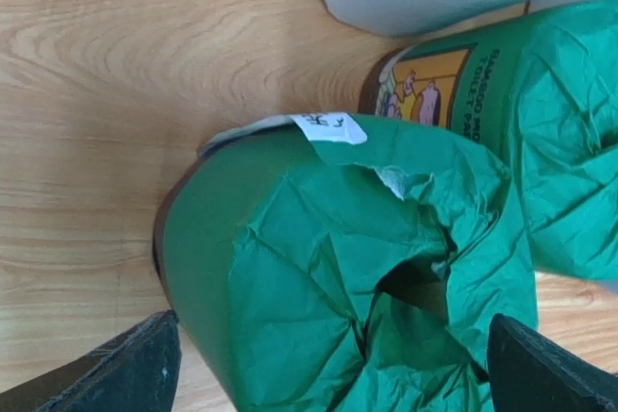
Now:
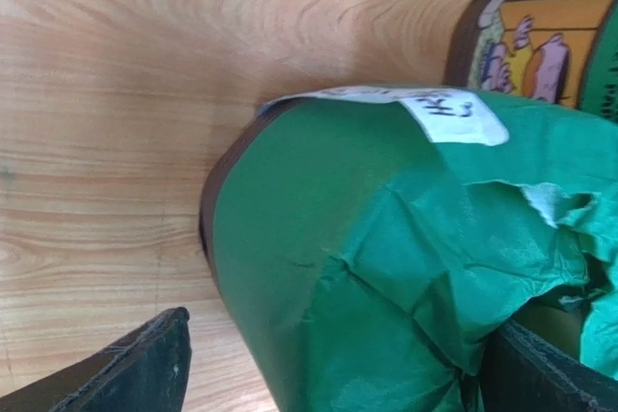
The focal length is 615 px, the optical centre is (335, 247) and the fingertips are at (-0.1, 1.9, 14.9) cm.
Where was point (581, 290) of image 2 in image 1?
[445, 257]
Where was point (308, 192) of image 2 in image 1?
[229, 193]
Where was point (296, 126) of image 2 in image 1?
[224, 153]
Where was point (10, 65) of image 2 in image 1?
out of view
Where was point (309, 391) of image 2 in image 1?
[233, 338]
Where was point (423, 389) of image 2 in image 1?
[324, 336]
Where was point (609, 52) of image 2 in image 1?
[465, 90]
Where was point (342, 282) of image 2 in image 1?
[252, 248]
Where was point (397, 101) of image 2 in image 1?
[290, 119]
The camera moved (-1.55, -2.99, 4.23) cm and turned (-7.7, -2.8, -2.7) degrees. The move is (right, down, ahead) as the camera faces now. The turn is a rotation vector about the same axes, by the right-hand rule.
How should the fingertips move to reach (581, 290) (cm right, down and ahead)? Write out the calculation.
Same point in image 1: (445, 257)
Lens distortion: small
Corrected for the turn = (445, 257) rotated by (7.7, 2.8, 2.7) degrees = (479, 180)
Parallax in y = 180 - 290 = -110 px
Pixels from centre = 180 - 247 = -67 px
Depth = (focal length × move down - pixels from centre × move ahead) / parallax = (615 × (-2.99) - (-67) × 4.23) / (-110) = (-1838.85 - (-283.41)) / (-110) = -1555.44 / (-110) = 14.1 cm
Right of the camera = (x - centre x) × depth / focal length = (581 - 335) × 14.1 / 615 = 5.6 cm
Down from the camera = (y - centre y) × depth / focal length = (290 - 247) × 14.1 / 615 = 1.0 cm
From the fingertips = (right, down, depth) - fingertips = (5.6, 1.0, 14.1) - (-0.1, 1.9, 14.9) = (5.7, -0.9, -0.8) cm
Between the fingers? no
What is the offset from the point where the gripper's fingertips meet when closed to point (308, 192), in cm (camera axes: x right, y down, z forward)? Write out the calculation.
Same point in image 1: (229, 193)
Lens distortion: small
Corrected for the turn = (229, 193) rotated by (7.7, 2.8, 2.7) degrees = (262, 105)
Parallax in y = 105 - 192 = -87 px
Pixels from centre = 105 - 247 = -142 px
Depth = (focal length × move down - pixels from centre × move ahead) / parallax = (615 × (-2.99) - (-142) × 4.23) / (-87) = (-1838.85 - (-600.66)) / (-87) = -1238.19 / (-87) = 14.2 cm
Right of the camera = (x - centre x) × depth / focal length = (308 - 335) × 14.2 / 615 = -0.6 cm
Down from the camera = (y - centre y) × depth / focal length = (192 - 247) × 14.2 / 615 = -1.3 cm
From the fingertips = (right, down, depth) - fingertips = (-0.6, -1.3, 14.2) - (-0.1, 1.9, 14.9) = (-0.5, -3.2, -0.7) cm
Between the fingers? no
